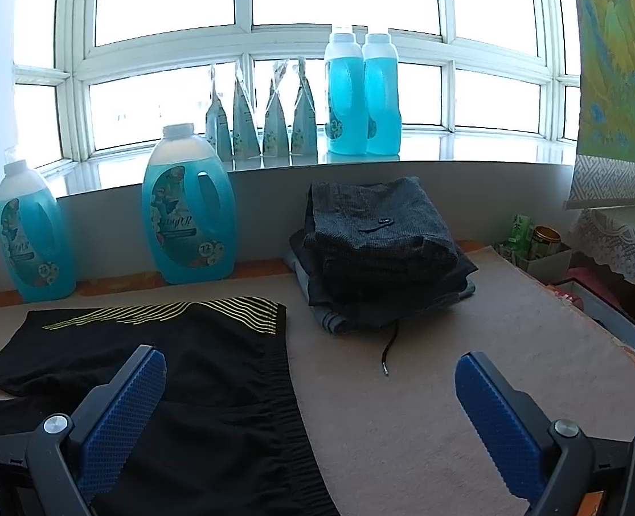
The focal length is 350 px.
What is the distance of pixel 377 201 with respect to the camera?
57.9 centimetres

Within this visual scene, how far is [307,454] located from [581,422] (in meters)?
0.30

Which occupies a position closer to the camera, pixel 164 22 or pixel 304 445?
pixel 304 445

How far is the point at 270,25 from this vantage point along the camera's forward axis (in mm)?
1149

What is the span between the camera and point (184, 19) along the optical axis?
105.4cm

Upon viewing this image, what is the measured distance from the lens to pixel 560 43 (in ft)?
4.23

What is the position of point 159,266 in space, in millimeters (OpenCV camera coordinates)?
(-286, 16, 593)

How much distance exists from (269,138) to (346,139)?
0.17m

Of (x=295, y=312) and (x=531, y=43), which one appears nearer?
(x=295, y=312)

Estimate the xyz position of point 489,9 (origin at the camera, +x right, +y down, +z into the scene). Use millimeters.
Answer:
(855, -1207, 1247)

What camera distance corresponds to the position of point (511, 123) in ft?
5.06

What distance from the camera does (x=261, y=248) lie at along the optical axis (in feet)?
2.23

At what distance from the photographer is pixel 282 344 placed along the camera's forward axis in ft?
1.39

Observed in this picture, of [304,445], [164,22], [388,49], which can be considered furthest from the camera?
[164,22]

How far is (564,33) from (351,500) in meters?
2.19

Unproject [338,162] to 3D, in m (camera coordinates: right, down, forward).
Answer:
(0.041, -0.184, 0.659)

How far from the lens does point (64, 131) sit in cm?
104.8

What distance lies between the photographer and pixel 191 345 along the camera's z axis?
0.40 metres

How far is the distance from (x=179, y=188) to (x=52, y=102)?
1.02m

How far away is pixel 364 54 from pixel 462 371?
745 millimetres

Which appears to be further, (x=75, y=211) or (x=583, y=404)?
(x=75, y=211)

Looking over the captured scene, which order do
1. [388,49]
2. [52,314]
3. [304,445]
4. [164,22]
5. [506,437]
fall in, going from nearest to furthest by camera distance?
[506,437], [304,445], [52,314], [388,49], [164,22]

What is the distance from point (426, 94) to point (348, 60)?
913mm
